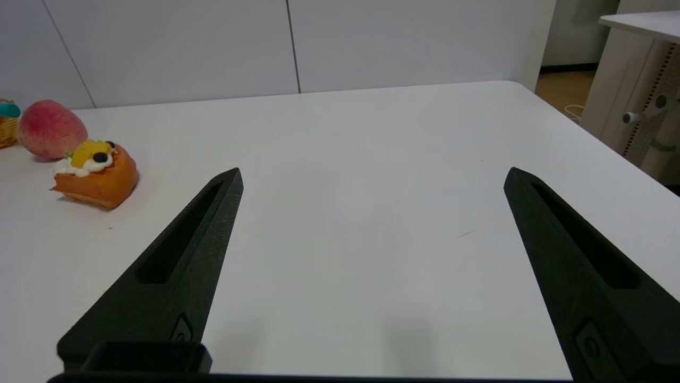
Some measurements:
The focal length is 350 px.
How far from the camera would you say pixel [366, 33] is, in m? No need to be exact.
Looks like 0.58 meters.

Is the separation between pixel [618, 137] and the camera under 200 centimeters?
Yes.

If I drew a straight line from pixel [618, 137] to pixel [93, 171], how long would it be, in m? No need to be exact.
Somewhere around 1.49 meters.

